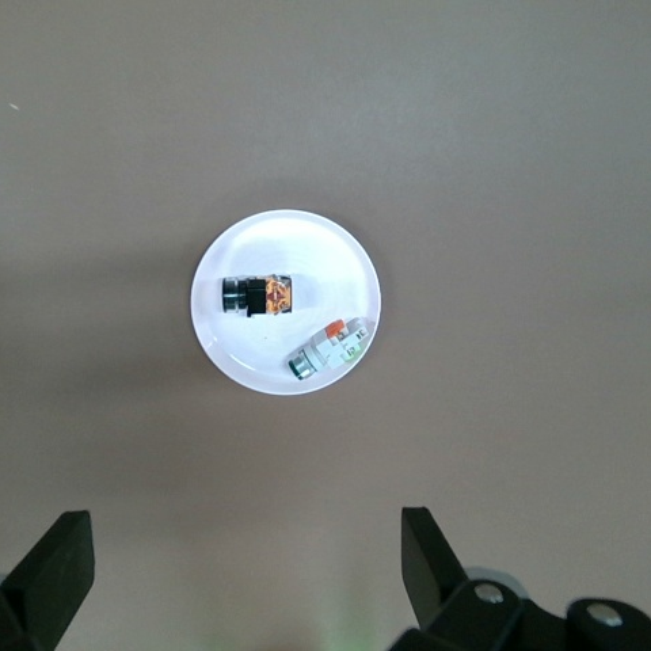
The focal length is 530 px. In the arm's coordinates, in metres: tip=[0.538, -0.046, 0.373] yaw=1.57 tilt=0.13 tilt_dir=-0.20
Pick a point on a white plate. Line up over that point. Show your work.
White plate: at (236, 356)
Spot straight below the gripper: (275, 299)
Error right in the image ≈ -0.041 m
Error up in the image ≈ -0.062 m
Image right, in the arm's axes = (cos(yaw), sin(yaw)) = (cos(1.57), sin(1.57)) = (0.001, 1.000)
Image up, in the arm's axes = (-sin(yaw), cos(yaw)) = (-1.000, 0.001)
Move = error right × image right + error up × image up = -0.041 × (0.001, 1.000) + (-0.062) × (-1.000, 0.001) = (0.062, -0.041) m
Target = tip + move = (0.538, -0.046) + (0.062, -0.041) = (0.600, -0.087) m
Length of the move = √(0.062² + (-0.041)²) = 0.074 m
Lined up already (within 0.02 m)? 0.074 ≥ 0.02, so no
